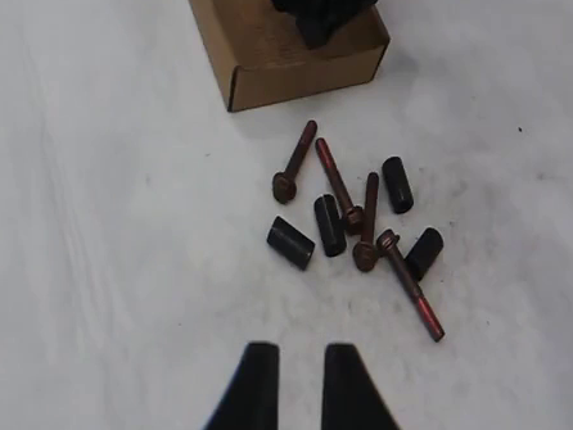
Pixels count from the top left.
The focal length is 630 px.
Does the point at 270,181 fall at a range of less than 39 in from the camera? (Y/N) Y
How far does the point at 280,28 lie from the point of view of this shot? roughly 49.8 cm
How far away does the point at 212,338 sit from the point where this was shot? roughly 36.6 cm
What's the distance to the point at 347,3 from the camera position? roughly 39.0 cm
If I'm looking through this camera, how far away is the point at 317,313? roughly 38.8 cm
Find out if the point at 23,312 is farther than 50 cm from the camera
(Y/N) N
